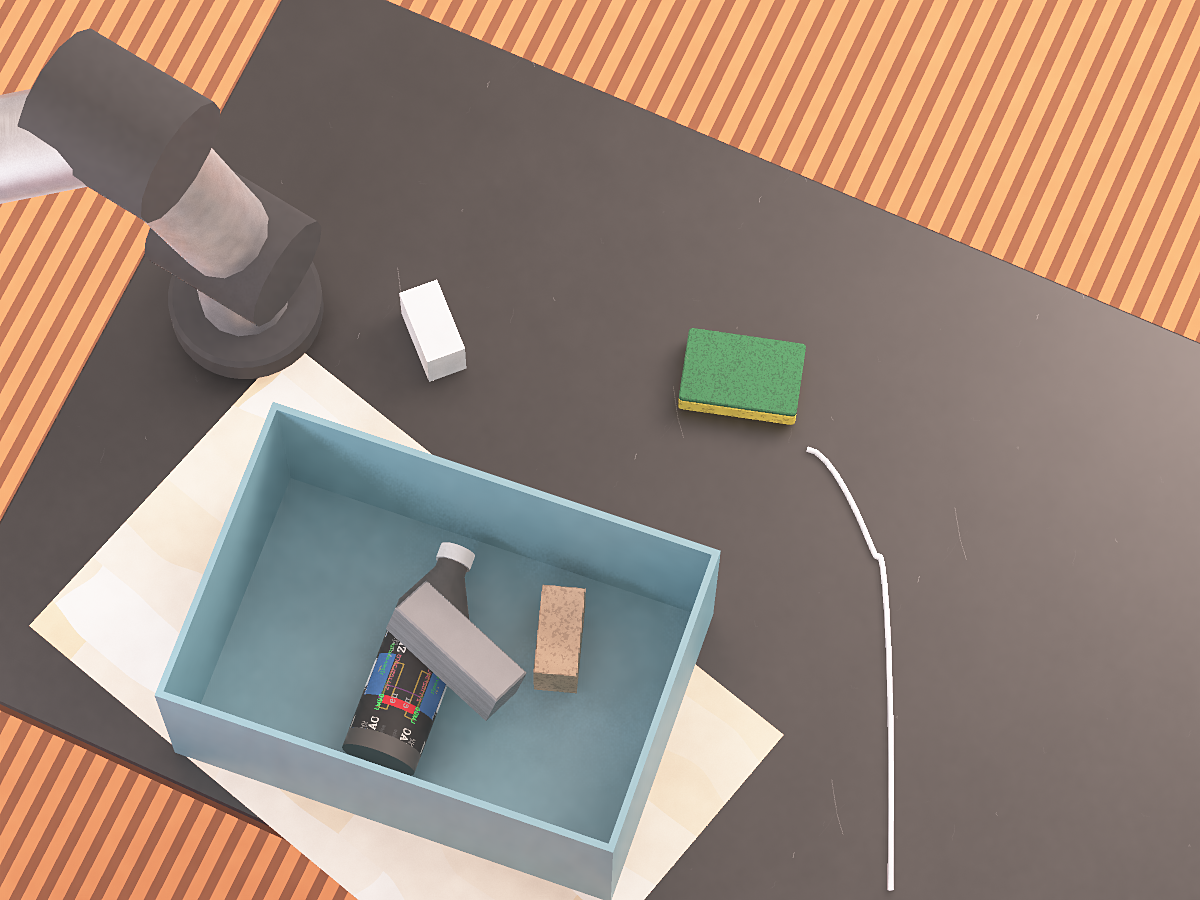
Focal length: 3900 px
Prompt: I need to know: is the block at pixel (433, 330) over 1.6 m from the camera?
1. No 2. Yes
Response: 2. Yes

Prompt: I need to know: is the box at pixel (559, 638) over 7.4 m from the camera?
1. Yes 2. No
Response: 2. No

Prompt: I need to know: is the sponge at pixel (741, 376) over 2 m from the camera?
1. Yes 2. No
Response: 1. Yes

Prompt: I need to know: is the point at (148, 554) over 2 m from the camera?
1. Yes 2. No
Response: 1. Yes

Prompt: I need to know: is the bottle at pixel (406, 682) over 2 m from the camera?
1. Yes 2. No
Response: 1. Yes

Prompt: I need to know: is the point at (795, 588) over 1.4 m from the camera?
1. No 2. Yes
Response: 2. Yes

